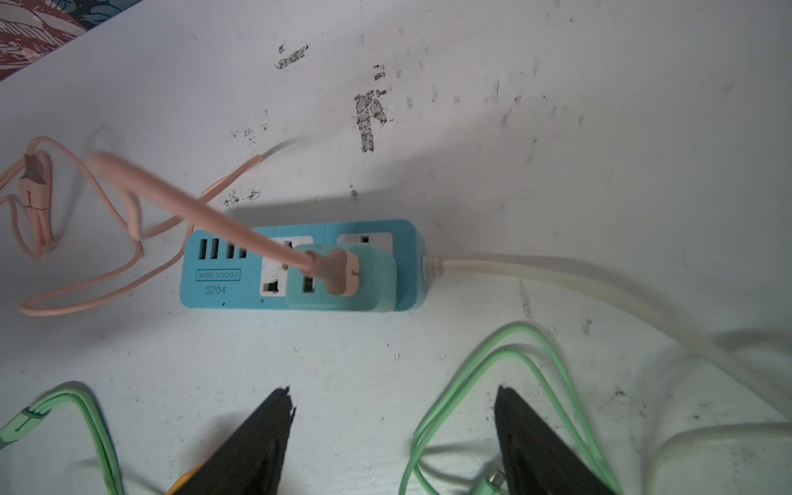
- TCP centering move for the teal charger seen at <369, 283>: 1.0 cm to the left and 2.7 cm up
- axial distance tip to the teal charger seen at <369, 283>: 2.8 cm
